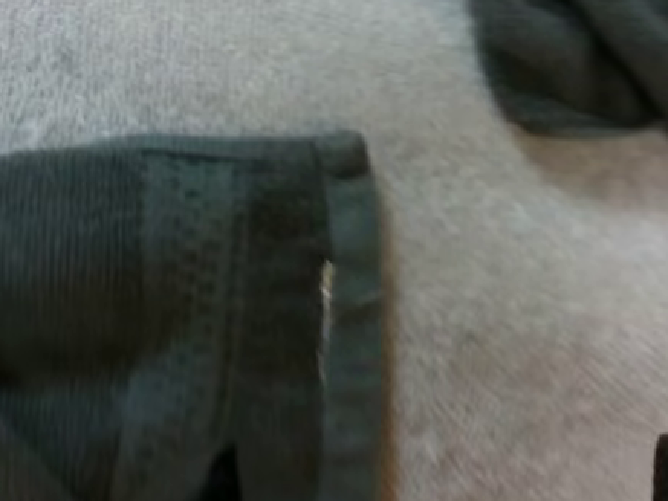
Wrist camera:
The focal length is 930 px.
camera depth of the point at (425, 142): 282 mm
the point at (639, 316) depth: 290 mm
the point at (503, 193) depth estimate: 285 mm
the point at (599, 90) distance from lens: 278 mm
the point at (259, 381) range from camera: 256 mm
